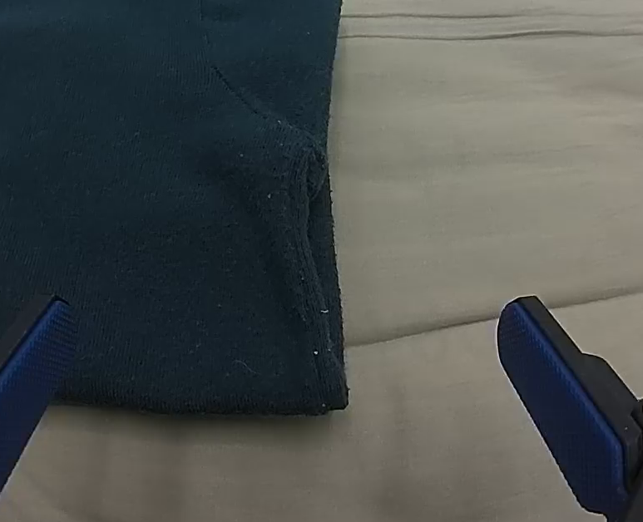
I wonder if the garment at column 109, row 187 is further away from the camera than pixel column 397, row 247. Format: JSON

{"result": false}

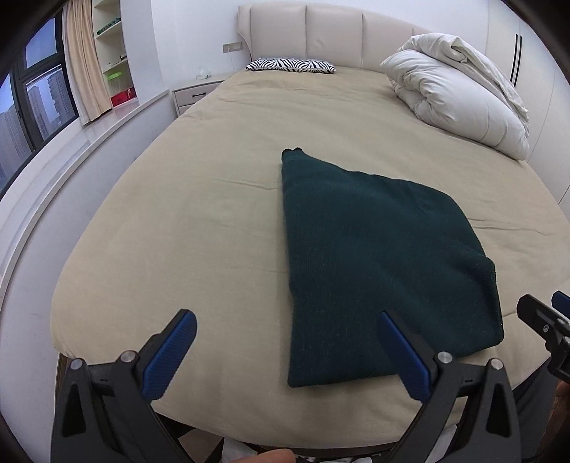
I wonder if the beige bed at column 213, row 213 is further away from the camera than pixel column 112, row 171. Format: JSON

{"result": false}

